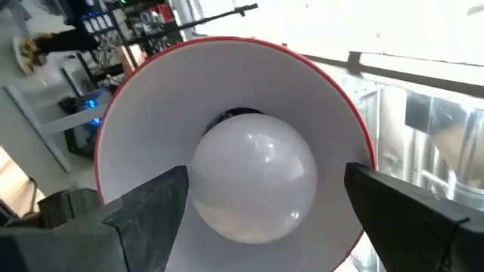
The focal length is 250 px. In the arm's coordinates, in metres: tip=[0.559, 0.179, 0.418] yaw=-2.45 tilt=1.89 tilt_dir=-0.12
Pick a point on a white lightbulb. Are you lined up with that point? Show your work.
White lightbulb: pixel (254, 177)
Spot straight below the gripper: (234, 192)
Gap right in the picture ≈ -0.001 m
Gap up in the picture ≈ -0.009 m (measured in the arm's xy plane; from this camera angle, the point appears above the landing spot)
Picture right, in the arm's axes = (cos(yaw), sin(yaw)) = (cos(-2.45), sin(-2.45)) = (-0.770, -0.638)
Picture up, in the arm's axes = (-sin(yaw), cos(yaw)) = (0.638, -0.770)
Move = gap right · picture right + gap up · picture up = -0.001 · (-0.770, -0.638) + (-0.009) · (0.638, -0.770) = (-0.005, 0.008) m
Target = tip + move = (0.559, 0.179) + (-0.005, 0.008) = (0.554, 0.187) m
Length of the move = √((-0.005)² + 0.008²) = 0.009 m
Lined up (within 0.02 m)? 0.009 < 0.02, so yes
